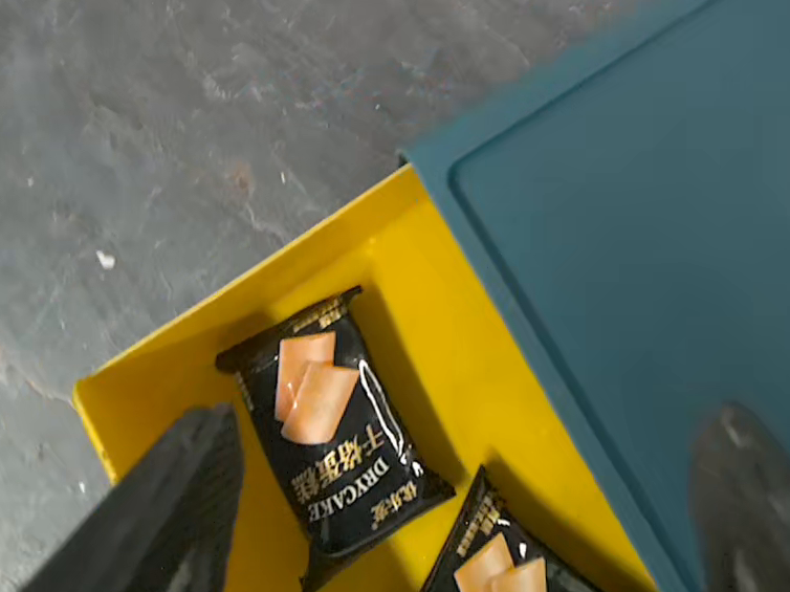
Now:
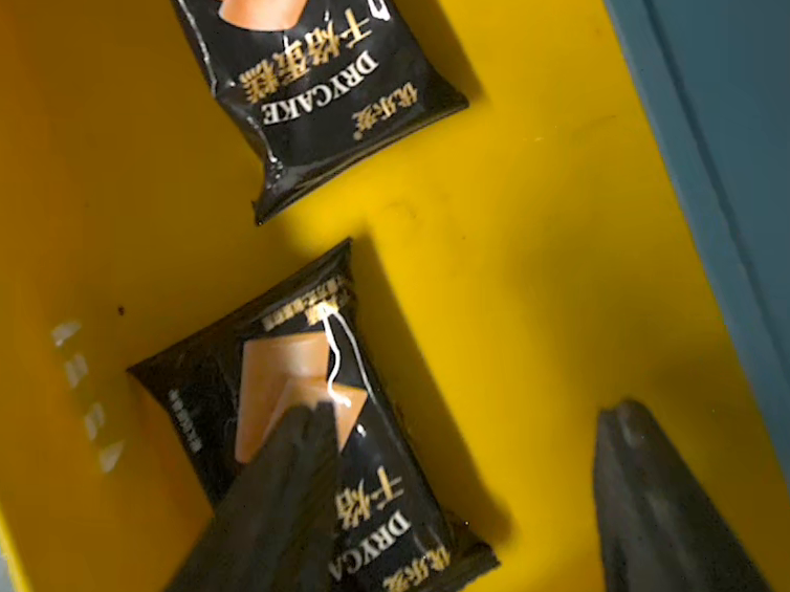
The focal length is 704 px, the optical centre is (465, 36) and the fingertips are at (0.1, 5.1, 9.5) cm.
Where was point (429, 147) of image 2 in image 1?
[424, 530]
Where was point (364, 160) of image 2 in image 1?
[378, 545]
